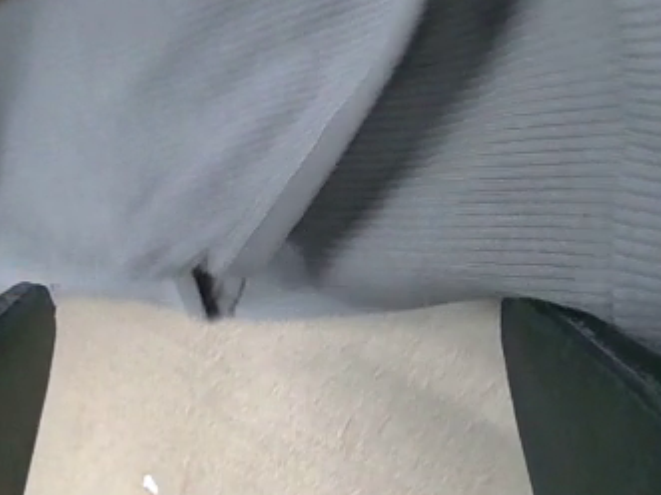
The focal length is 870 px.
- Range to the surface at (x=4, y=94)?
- 178 mm
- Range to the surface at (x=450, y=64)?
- 140 mm
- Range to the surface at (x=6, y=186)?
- 178 mm
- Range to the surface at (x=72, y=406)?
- 245 mm
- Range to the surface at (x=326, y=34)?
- 144 mm
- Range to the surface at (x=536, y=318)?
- 134 mm
